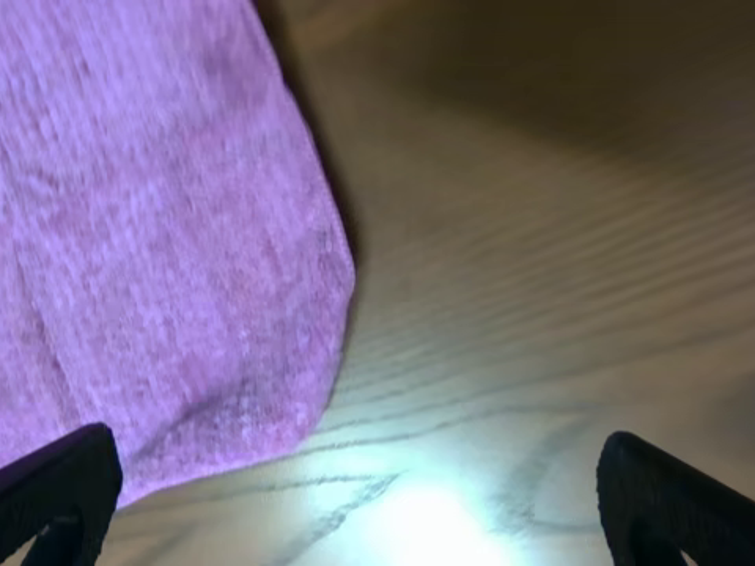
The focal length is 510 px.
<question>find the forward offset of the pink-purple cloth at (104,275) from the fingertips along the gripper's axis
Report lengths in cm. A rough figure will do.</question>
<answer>15 centimeters</answer>
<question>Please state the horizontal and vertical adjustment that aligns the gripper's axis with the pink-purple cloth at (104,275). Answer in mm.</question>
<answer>left 122 millimeters and down 29 millimeters</answer>
